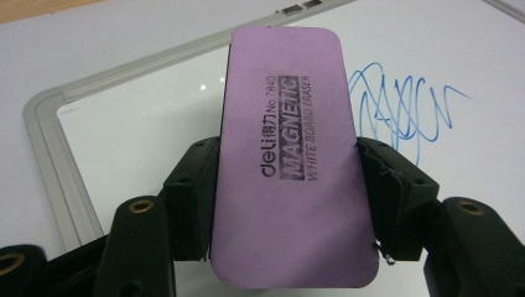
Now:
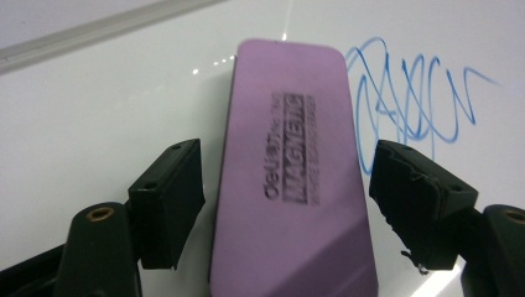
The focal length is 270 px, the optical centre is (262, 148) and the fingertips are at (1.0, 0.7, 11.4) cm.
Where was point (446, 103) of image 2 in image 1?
[429, 112]
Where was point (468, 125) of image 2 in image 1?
[446, 129]
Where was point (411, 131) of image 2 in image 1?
[402, 133]
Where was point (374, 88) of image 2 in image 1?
[373, 101]
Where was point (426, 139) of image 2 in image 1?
[413, 138]
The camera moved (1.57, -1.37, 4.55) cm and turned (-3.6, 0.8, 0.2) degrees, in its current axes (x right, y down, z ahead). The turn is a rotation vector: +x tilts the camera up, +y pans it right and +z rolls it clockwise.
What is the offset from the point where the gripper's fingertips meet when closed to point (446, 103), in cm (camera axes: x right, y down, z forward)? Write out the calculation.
Match in image 1: (429, 112)
Lens distortion: small
Without the rotation = (429, 112) rotated by (3.6, -0.8, -0.2) degrees = (425, 94)
Disparity in x = 425 − 446 = -21 px
Pixels from centre = 425 − 262 = 163 px
Depth = (focal length × move right − pixels from centre × move ahead) / disparity = (270 × 1.57 − 163 × 4.55) / (-21) = (423.9 − 741.65) / (-21) = -317.75 / (-21) = 15.1 cm
Right of the camera = (x − centre x) × depth / focal length = (446 − 262) × 15.1 / 270 = 10.3 cm
Down from the camera = (y − centre y) × depth / focal length = (103 − 148) × 15.1 / 270 = -2.5 cm
Offset = (right, down, depth) − fingertips = (10.3, -2.5, 15.1) − (1.0, 0.7, 11.4) = (9.3, -3.2, 3.7) cm
Would closing now pinch that exact spot? no
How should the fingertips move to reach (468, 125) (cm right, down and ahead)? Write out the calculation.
Match in image 1: (446, 129)
Lens distortion: small
Without the rotation = (446, 129) rotated by (3.6, -0.8, -0.2) degrees = (442, 111)
Disparity in x = 442 − 468 = -26 px
Pixels from centre = 442 − 262 = 180 px
Depth = (focal length × move right − pixels from centre × move ahead) / disparity = (270 × 1.57 − 180 × 4.55) / (-26) = (423.9 − 819) / (-26) = -395.1 / (-26) = 15.2 cm
Right of the camera ≈ 11.8 cm
Down from the camera ≈ -1.3 cm
Offset = (right, down, depth) − fingertips = (11.8, -1.3, 15.2) − (1.0, 0.7, 11.4) = (10.8, -2.0, 3.8) cm
Would closing now pinch that exact spot? no
